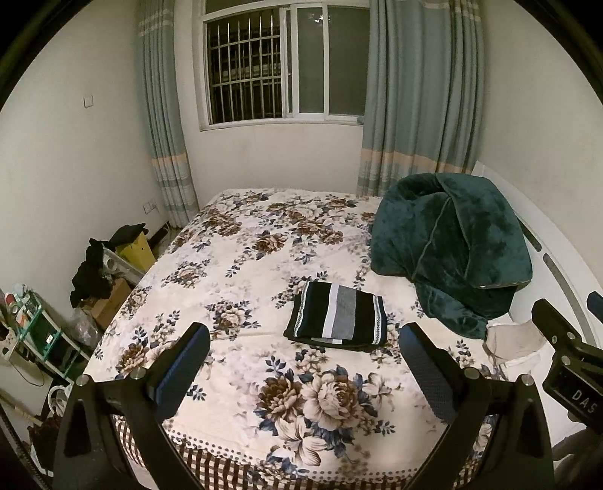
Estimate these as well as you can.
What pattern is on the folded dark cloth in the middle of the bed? Stripes
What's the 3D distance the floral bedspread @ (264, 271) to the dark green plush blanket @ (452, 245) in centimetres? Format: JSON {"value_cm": 83.3}
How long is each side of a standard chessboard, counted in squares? Eight squares
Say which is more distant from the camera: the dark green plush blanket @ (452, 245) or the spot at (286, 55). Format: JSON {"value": "spot at (286, 55)"}
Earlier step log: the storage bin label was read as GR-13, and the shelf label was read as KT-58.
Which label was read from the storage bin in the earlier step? GR-13
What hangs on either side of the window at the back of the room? Curtains
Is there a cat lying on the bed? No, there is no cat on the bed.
